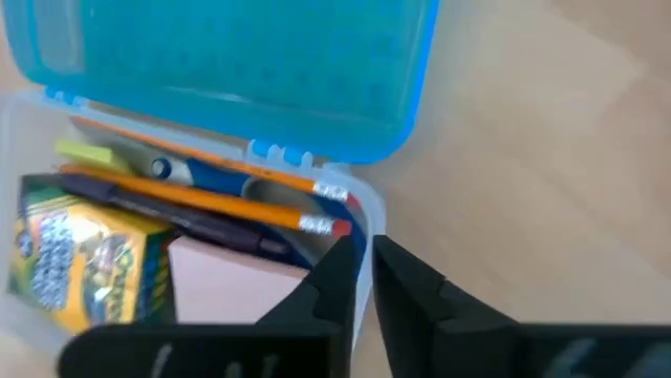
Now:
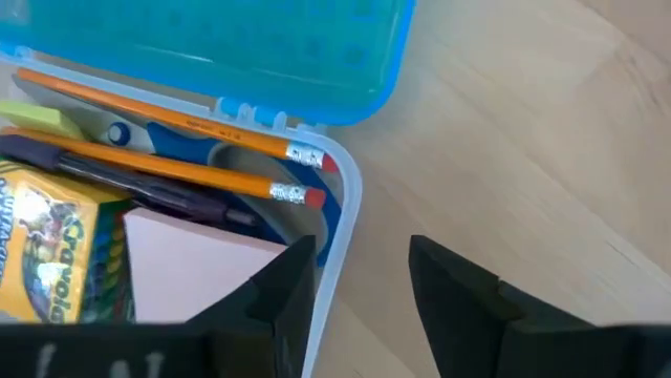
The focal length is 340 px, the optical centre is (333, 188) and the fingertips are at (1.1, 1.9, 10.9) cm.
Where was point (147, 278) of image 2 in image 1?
[191, 300]
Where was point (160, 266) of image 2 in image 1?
[203, 290]
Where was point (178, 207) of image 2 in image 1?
[216, 237]
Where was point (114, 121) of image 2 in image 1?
[157, 157]
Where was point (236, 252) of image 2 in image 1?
[268, 280]
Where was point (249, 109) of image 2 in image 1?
[278, 150]
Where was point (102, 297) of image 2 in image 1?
[150, 317]
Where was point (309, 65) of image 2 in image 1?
[333, 102]
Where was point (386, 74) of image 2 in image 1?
[405, 110]
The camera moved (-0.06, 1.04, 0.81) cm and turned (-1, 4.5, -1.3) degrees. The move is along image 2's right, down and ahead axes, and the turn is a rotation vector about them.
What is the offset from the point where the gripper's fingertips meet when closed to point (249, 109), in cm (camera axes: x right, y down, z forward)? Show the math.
In image 1: (278, 150)
Lens distortion: small
Corrected for the turn = (278, 150) rotated by (1, -4.5, 1.3) degrees = (251, 142)
Disparity in y = 142 − 109 = 33 px
Pixels from centre = 142 − 188 = -46 px
Depth = (focal length × move down − pixels from centre × move ahead) ÷ disparity = (340 × 1.04 − (-46) × 0.81) ÷ 33 = (353.6 − (-37.26)) ÷ 33 = 390.86 ÷ 33 = 11.8 cm
Right of the camera = (x − centre x) × depth ÷ focal length = (249 − 333) × 11.8 ÷ 340 = -2.9 cm
Down from the camera = (y − centre y) × depth ÷ focal length = (109 − 188) × 11.8 ÷ 340 = -2.7 cm
From the fingertips = (right, down, depth) − fingertips = (-2.9, -2.7, 11.8) − (1.1, 1.9, 10.9) = (-4.0, -4.6, 0.9) cm
Between the fingers? no
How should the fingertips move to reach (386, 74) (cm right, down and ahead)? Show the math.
In image 1: (405, 110)
Lens distortion: small
Corrected for the turn = (405, 110) rotated by (1, -4.5, 1.3) degrees = (380, 106)
Disparity in y = 106 − 74 = 32 px
Pixels from centre = 106 − 188 = -82 px
Depth = (focal length × move down − pixels from centre × move ahead) ÷ disparity = (340 × 1.04 − (-82) × 0.81) ÷ 32 = (353.6 − (-66.42)) ÷ 32 = 420.02 ÷ 32 = 13.1 cm
Right of the camera = (x − centre x) × depth ÷ focal length = (386 − 333) × 13.1 ÷ 340 = 2.0 cm
Down from the camera = (y − centre y) × depth ÷ focal length = (74 − 188) × 13.1 ÷ 340 = -4.4 cm
From the fingertips = (right, down, depth) − fingertips = (2.0, -4.4, 13.1) − (1.1, 1.9, 10.9) = (0.9, -6.3, 2.2) cm
Between the fingers? no
